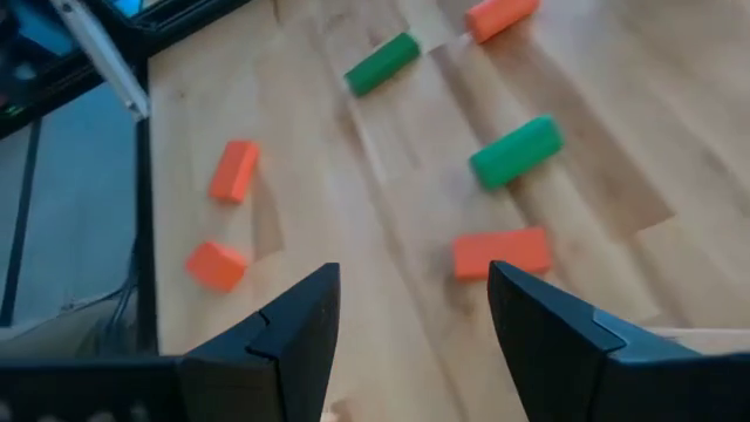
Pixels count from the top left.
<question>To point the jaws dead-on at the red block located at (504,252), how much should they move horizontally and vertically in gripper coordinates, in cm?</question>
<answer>Right by 7.2 cm; down by 6.0 cm</answer>
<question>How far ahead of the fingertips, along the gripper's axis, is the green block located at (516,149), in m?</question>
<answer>0.174 m</answer>
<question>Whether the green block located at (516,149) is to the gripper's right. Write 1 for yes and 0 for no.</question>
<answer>1</answer>
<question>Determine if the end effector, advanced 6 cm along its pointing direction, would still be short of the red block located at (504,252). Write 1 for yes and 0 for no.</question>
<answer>1</answer>
